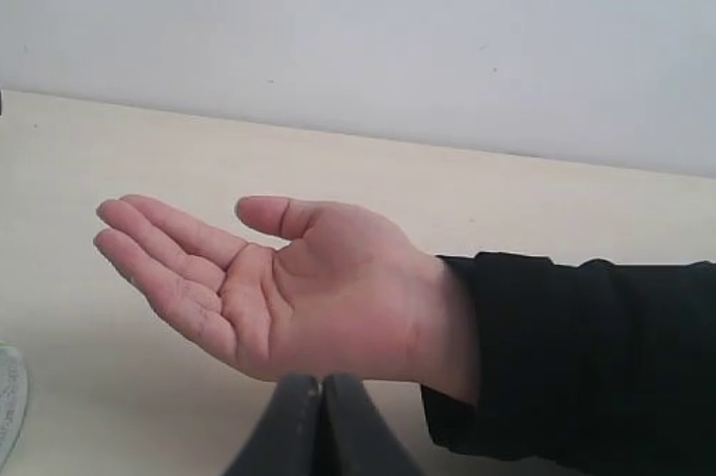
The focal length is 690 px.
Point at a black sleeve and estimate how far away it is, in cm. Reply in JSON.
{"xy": [626, 372], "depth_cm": 25.5}
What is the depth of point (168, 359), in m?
0.400
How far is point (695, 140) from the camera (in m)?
0.668
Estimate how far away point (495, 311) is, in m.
0.266
